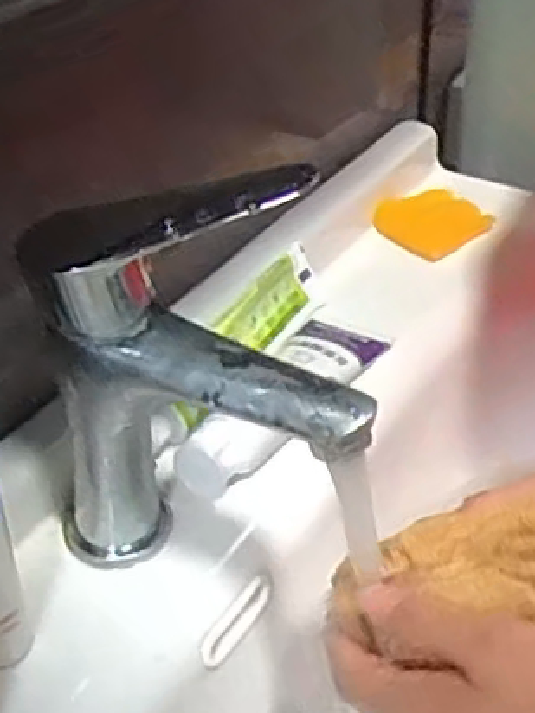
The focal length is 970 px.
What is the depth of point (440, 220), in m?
0.67
